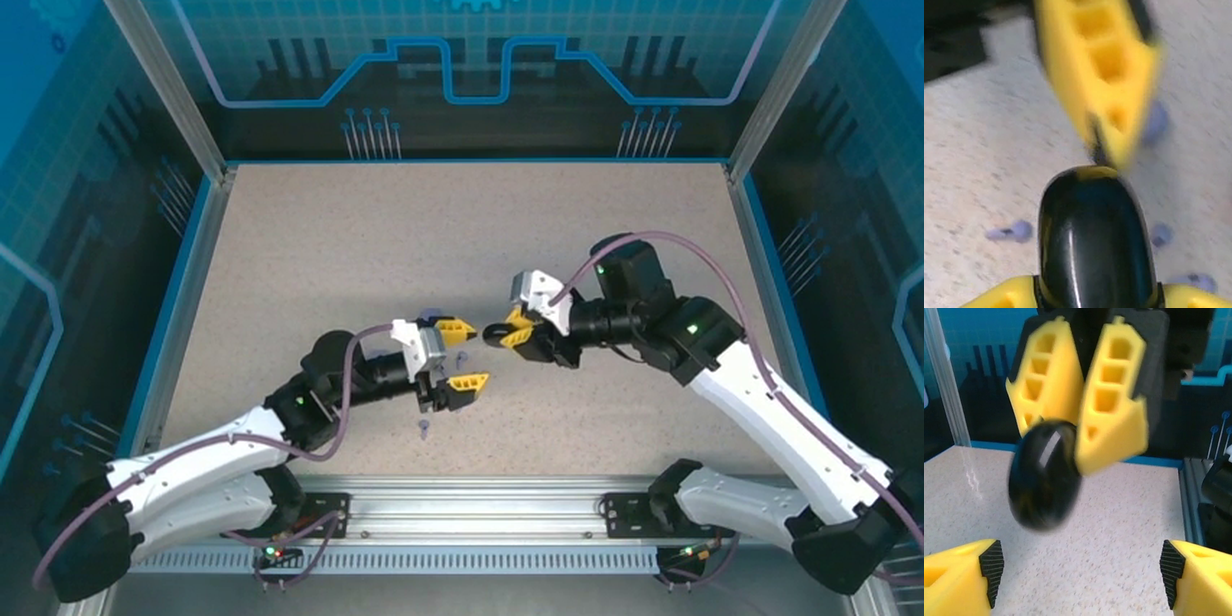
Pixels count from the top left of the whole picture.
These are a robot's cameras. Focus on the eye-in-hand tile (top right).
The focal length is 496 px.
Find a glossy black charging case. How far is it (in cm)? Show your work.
Pixel: (1095, 285)
Edges: (1039, 299), (1158, 285)
Size in the image = sqrt((1158 - 1039)^2 + (299 - 285)^2) = 120 px
True size: about 2.0 cm
Distance from the camera = focal length * true size / size in the image = 496 * 2.0 / 120 = 8.3 cm
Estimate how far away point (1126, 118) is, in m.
0.128
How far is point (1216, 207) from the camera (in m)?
0.407
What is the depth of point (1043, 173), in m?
0.418
